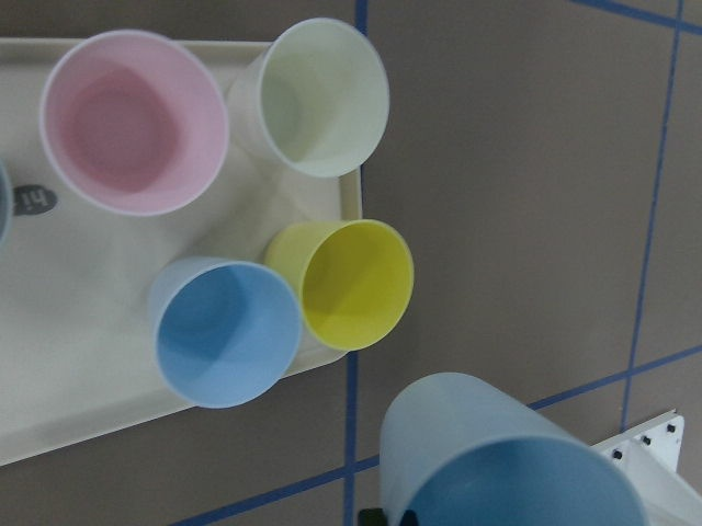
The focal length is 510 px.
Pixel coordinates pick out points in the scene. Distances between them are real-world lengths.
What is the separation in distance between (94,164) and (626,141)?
19.86 inches

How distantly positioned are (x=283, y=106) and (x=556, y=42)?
276mm

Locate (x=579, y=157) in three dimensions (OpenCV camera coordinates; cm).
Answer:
(22.3, -10.7, 50.0)

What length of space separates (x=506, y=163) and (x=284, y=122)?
8.42 inches

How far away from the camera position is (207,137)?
0.251 m

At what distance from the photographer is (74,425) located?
303 millimetres

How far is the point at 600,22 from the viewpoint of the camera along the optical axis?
48.0 centimetres

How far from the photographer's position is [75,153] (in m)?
0.270

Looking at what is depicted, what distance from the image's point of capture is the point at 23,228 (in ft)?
0.899

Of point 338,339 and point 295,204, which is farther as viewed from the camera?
point 295,204

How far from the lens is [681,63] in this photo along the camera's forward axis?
559 mm

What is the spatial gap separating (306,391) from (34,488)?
18.0cm

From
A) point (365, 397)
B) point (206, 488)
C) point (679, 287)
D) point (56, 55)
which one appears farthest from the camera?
point (679, 287)

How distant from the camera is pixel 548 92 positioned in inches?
18.17

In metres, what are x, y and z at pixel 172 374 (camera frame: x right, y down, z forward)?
(-0.089, 0.054, 0.254)

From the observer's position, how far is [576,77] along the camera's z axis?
18.75 inches

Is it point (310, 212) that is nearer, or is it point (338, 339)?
point (338, 339)

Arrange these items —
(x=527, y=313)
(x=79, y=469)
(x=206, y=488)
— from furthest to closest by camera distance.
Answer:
(x=527, y=313)
(x=206, y=488)
(x=79, y=469)

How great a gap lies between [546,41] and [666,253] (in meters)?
0.320

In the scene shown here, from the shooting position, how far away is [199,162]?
0.840 ft

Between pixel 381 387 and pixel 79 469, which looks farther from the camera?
pixel 381 387

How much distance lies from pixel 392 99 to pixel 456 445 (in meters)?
0.273

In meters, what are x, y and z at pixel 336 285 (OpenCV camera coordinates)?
(-0.011, 0.013, 0.353)
